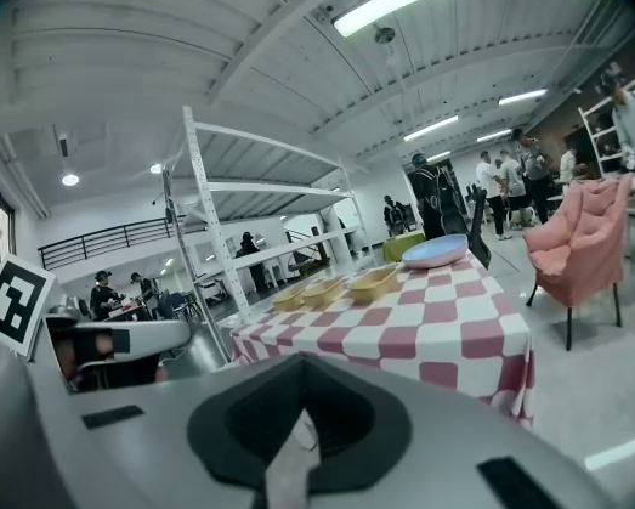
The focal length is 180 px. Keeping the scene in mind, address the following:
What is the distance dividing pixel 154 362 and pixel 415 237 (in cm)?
300.4

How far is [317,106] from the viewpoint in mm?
2391

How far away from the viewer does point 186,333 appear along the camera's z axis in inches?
5.59

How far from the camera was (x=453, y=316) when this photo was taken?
28.2 centimetres

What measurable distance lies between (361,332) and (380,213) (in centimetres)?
532.5

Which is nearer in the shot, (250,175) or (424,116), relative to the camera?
(250,175)

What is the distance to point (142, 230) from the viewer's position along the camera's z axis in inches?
165.12

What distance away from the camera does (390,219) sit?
4748 millimetres

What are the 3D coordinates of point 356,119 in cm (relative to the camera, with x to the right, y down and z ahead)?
(73.2, -249.7, 298.6)

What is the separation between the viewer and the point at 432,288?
1.404ft

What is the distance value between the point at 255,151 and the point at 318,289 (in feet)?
4.232

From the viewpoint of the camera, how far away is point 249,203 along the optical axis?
1.366m

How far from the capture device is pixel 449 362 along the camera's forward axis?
8.98 inches

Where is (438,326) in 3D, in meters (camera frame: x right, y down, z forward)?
(0.213, 0.121, 0.274)

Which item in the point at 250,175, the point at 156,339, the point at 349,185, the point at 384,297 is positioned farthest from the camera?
the point at 349,185

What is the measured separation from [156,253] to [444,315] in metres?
6.481

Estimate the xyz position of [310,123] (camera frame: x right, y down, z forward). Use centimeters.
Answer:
(-10.2, -221.6, 276.1)

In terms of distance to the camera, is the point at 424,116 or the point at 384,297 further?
the point at 424,116

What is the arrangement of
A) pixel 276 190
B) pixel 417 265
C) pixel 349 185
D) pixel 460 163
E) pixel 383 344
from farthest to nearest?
pixel 460 163
pixel 349 185
pixel 276 190
pixel 417 265
pixel 383 344

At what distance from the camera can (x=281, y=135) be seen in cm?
263.4

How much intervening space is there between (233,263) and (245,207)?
739 mm

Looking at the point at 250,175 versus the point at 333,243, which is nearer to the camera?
the point at 250,175

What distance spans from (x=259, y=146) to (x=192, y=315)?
4689 millimetres
